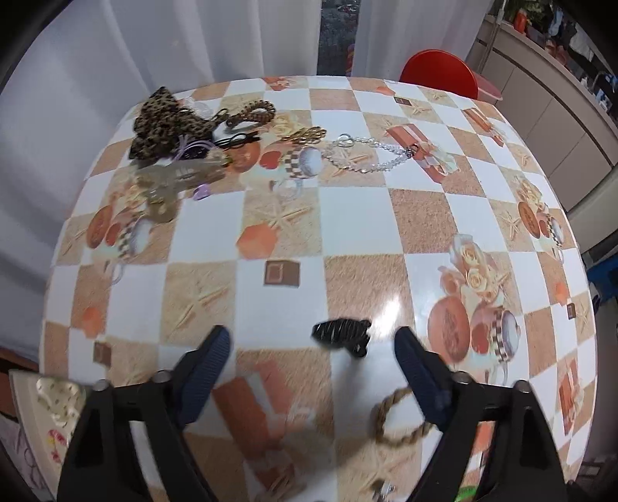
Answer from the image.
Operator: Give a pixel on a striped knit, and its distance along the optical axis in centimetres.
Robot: I can't tell, because I don't see any striped knit.
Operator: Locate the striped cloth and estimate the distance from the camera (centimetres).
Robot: I can't find the striped cloth in this picture.
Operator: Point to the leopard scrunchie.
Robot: [164, 121]
